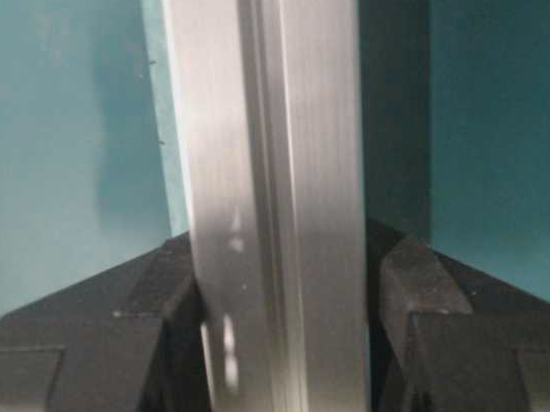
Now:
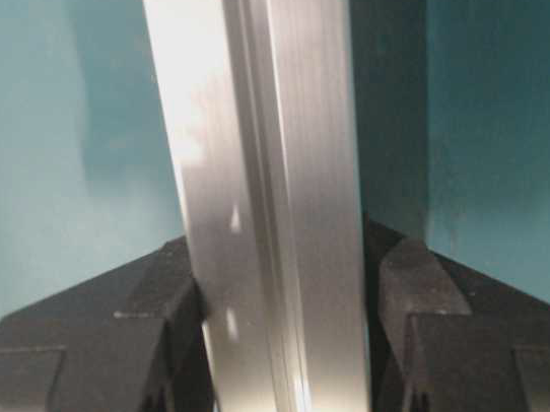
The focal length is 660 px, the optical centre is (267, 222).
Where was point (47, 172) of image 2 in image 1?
[53, 150]
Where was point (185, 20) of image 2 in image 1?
out of view
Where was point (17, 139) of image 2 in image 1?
[27, 116]
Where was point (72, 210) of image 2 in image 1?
[75, 190]
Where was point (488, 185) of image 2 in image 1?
[486, 182]
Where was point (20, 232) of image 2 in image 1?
[22, 211]
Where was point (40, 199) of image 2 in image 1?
[44, 177]
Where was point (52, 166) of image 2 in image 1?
[58, 145]
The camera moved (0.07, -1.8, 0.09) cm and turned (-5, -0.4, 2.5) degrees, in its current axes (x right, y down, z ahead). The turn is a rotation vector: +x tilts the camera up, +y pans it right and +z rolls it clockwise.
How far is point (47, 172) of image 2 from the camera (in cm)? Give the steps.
Match in image 1: (53, 150)
Lens distortion: small
With the camera's turn undone = (53, 150) rotated by (5, 0.4, -2.5) degrees = (51, 101)
Parallax in y = 101 - 172 = -71 px
Pixels from centre = 101 - 222 = -121 px
Depth = (focal length * move down - pixels from centre * move ahead) / parallax = (660 * (-1.8) - (-121) * 0.09) / (-71) = (-1188 - (-10.89)) / (-71) = -1177.11 / (-71) = 16.6 cm
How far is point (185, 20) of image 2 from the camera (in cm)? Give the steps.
Match in image 1: out of view, so can't triangulate
Estimated depth ~ 10.0 cm
